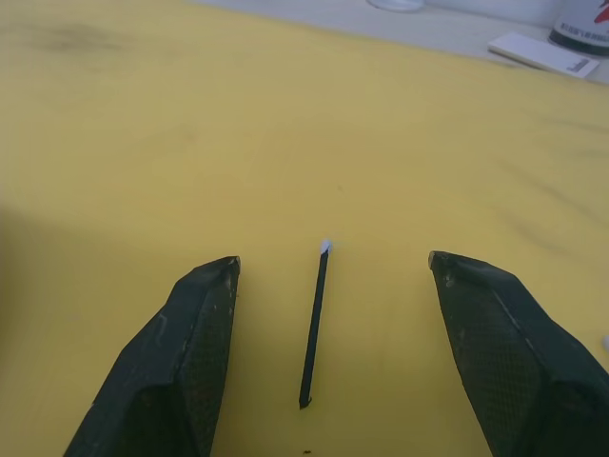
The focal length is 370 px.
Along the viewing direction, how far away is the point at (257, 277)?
roughly 11.4 cm
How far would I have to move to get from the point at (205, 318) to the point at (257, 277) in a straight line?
roughly 4.2 cm
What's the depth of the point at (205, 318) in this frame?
roughly 7.3 cm
